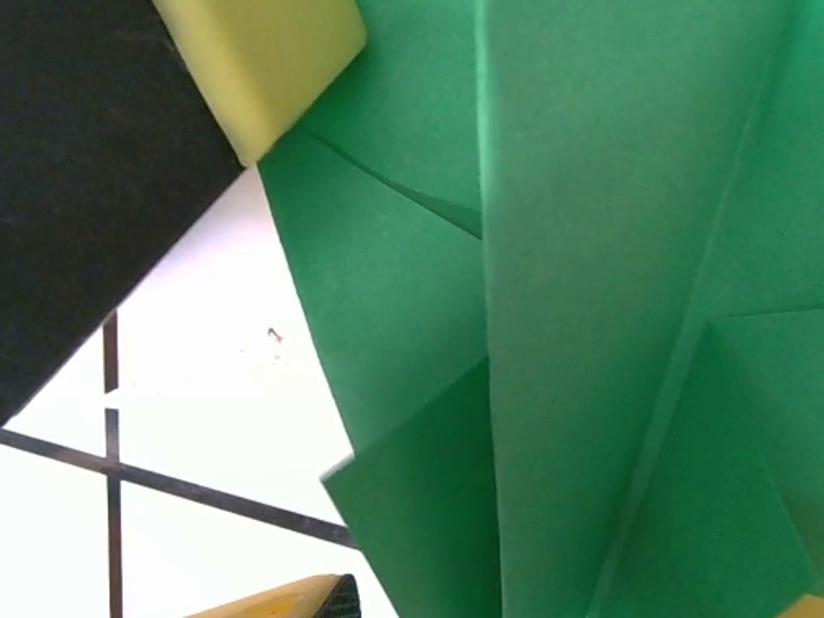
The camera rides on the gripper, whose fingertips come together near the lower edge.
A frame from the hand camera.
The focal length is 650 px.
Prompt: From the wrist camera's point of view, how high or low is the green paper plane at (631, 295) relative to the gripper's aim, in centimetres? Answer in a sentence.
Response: In the eye-in-hand camera, the up/down gap between the gripper's aim and the green paper plane at (631, 295) is 4.2 centimetres up.

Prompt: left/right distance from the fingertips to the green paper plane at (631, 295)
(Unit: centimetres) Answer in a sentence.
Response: To line the gripper up with the green paper plane at (631, 295), it needs to move 1.6 centimetres to the right.

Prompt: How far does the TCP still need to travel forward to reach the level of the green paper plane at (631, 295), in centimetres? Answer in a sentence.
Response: Measured along the approach axis, the fingertips are short of the green paper plane at (631, 295) by 1.5 centimetres.

